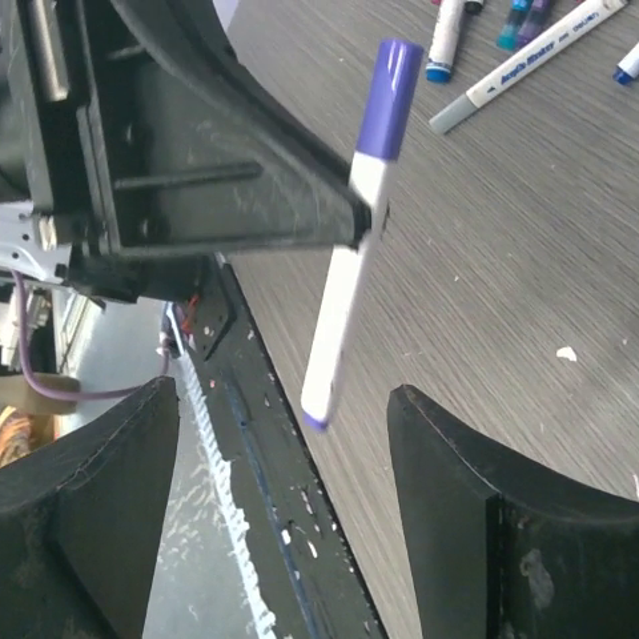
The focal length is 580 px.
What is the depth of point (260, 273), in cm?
52.8
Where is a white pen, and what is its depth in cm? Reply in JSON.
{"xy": [533, 59], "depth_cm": 30.4}
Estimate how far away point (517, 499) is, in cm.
7.2
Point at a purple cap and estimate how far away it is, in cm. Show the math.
Location: (400, 53)
Opposite edges: (376, 156), (403, 41)
Span in the image = sqrt((403 - 376)^2 + (156 - 41)^2) = 118 px
Real span ≈ 2.9 cm
Distance = focal length * real span / span in the image = 580 * 2.9 / 118 = 14.3 cm
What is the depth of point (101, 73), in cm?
17.4
